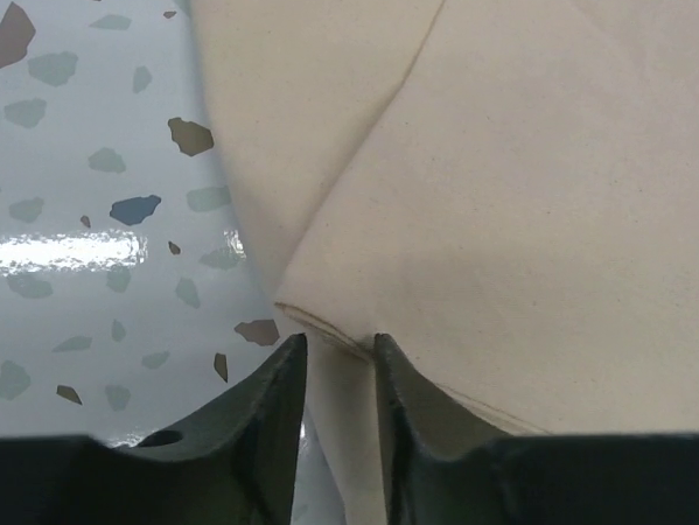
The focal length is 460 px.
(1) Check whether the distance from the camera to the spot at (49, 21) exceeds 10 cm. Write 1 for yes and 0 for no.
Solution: 1
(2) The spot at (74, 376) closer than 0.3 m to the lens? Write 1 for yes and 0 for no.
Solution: 1
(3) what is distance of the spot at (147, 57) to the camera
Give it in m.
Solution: 0.19 m, roughly.
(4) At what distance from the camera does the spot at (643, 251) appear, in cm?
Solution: Approximately 20 cm.
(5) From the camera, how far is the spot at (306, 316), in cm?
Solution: Roughly 18 cm from the viewpoint.
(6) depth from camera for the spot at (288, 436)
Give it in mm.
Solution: The camera is 73 mm from the spot at (288, 436).
